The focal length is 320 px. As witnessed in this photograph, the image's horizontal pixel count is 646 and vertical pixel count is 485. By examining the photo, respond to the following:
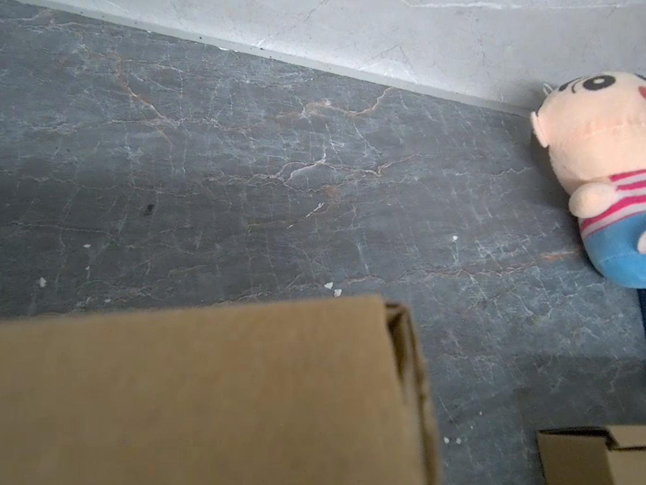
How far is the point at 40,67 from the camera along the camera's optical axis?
0.26 metres

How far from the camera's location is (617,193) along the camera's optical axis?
0.22 m

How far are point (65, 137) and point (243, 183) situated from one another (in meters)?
0.12

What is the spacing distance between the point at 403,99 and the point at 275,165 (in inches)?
5.97

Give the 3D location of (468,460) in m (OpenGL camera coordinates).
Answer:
(0.085, -0.118, -0.182)

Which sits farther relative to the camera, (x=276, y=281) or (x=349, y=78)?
(x=349, y=78)

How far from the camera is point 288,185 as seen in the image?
0.25 m

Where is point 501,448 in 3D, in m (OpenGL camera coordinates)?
(0.109, -0.116, -0.186)

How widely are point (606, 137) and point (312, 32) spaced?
10.86 inches

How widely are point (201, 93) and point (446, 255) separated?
9.32 inches

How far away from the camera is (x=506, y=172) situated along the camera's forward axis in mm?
287

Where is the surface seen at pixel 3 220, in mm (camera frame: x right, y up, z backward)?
(-189, 13, -210)

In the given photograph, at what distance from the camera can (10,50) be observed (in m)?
0.27

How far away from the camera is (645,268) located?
207mm

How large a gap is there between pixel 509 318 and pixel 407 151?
15.5cm

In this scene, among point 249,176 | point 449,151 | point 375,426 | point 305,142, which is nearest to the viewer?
point 375,426

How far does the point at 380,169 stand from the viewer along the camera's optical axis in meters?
0.27

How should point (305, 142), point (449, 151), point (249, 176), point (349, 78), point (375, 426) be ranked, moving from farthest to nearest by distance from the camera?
point (349, 78), point (449, 151), point (305, 142), point (249, 176), point (375, 426)

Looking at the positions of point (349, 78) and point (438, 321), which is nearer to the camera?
point (438, 321)

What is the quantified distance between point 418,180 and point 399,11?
0.526 ft

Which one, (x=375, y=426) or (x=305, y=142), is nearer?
(x=375, y=426)

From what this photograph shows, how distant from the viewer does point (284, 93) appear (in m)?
0.29

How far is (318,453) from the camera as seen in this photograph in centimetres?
6.4
